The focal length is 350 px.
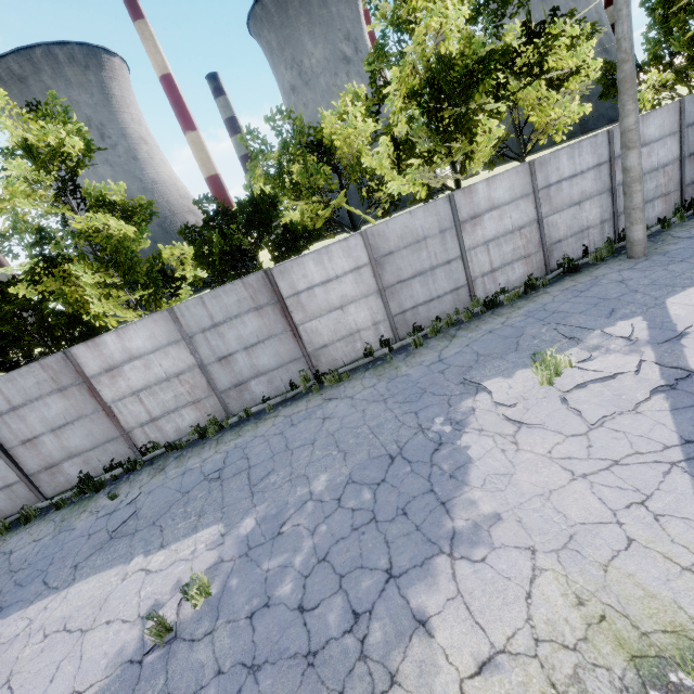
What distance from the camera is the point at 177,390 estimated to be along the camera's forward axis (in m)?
10.2

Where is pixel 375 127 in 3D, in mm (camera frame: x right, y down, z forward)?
(1272, -9720, 15359)

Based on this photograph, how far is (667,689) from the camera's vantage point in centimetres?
291

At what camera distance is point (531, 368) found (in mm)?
7547

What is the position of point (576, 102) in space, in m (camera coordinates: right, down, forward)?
(10.52, -11.22, 15.92)

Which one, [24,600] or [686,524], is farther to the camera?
[24,600]

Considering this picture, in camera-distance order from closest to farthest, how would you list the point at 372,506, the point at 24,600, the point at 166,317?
the point at 372,506 → the point at 24,600 → the point at 166,317

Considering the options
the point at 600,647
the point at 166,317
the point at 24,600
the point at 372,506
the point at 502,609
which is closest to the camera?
the point at 600,647

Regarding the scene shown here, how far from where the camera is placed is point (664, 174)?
11992mm

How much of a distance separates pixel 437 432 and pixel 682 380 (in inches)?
162

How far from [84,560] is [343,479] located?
18.7 ft

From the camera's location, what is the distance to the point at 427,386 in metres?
8.39

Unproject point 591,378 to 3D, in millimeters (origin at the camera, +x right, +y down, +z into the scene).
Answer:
(4556, 596, 6465)

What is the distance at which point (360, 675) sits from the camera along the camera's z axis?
3750 mm

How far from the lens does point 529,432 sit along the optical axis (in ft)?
19.6

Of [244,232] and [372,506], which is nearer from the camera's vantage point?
[372,506]

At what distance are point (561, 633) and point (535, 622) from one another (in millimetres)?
234

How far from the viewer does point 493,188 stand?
10.7 m

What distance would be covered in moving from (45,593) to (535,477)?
917cm

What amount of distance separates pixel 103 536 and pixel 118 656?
3.44 m

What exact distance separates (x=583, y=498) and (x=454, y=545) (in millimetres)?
1821

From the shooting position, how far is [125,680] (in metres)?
4.61

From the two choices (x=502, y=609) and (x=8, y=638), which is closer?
(x=502, y=609)
